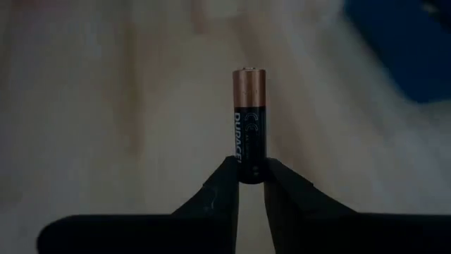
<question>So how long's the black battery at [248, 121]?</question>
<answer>1.9 inches</answer>
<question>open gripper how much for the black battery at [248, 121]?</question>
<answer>0.5 inches</answer>
